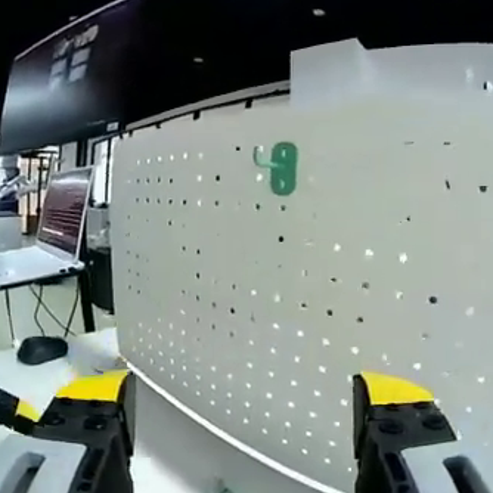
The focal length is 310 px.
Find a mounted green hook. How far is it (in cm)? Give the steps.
Pixel: (285, 155)
Edges: (275, 145), (275, 194)
Span in pixels = 194 - 145 = 49 px
Physical span: about 4.2 cm
Distance = focal length * physical span / span in pixels = 310 * 4.2 / 49 = 26.6 cm
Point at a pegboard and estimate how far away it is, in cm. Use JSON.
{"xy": [489, 250], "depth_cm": 15.2}
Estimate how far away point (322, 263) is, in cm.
23.5
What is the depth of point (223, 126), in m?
0.297
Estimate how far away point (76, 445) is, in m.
0.049
